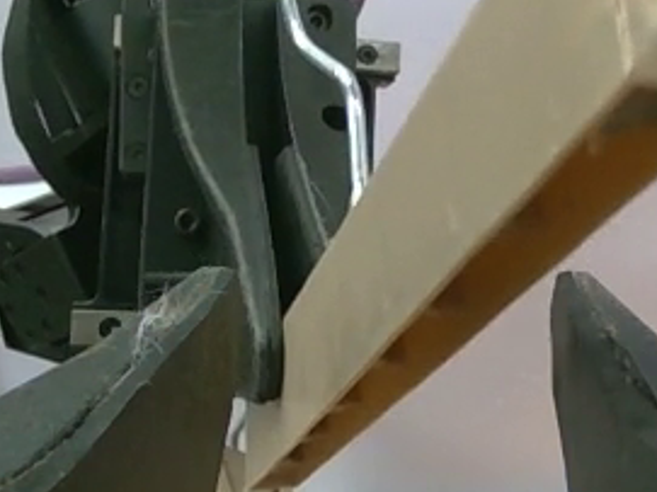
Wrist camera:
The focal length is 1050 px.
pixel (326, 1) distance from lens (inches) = 11.0
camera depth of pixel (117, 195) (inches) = 11.1
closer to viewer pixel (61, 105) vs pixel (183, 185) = pixel (183, 185)
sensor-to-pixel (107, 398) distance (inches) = 3.8
